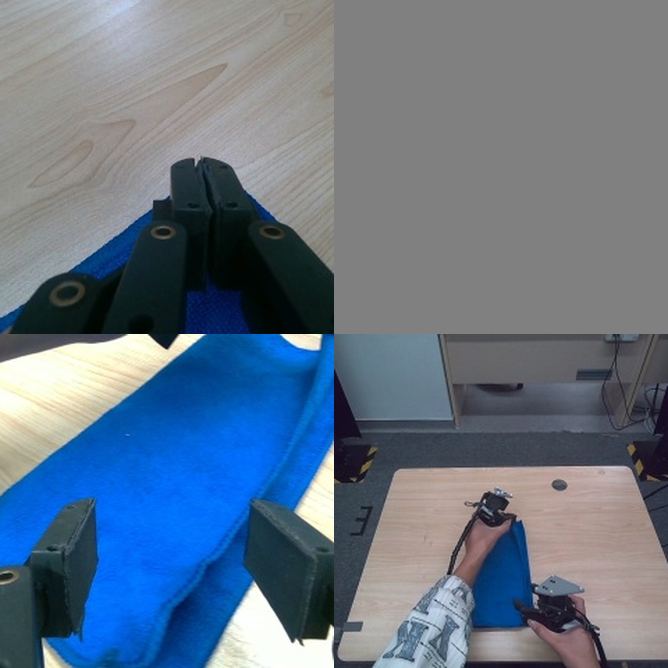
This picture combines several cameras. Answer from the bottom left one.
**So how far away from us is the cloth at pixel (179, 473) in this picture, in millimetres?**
202mm

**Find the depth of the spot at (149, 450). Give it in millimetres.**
216mm

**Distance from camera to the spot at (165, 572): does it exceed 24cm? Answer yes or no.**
no

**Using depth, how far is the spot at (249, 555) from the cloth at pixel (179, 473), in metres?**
0.109m

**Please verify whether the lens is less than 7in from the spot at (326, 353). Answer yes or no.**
no

